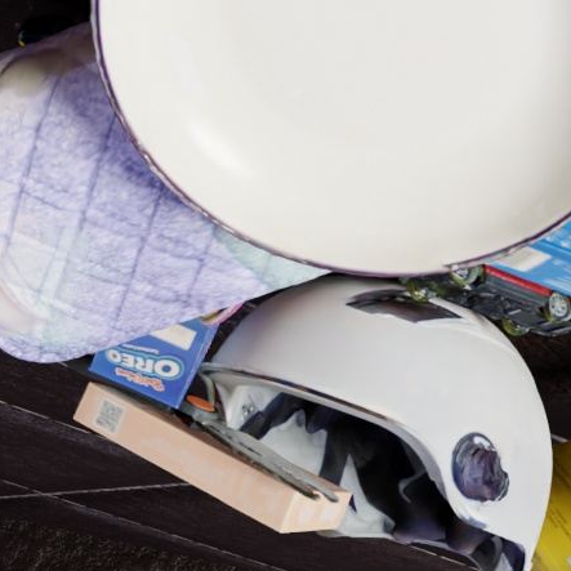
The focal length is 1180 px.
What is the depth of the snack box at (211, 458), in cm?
71.7
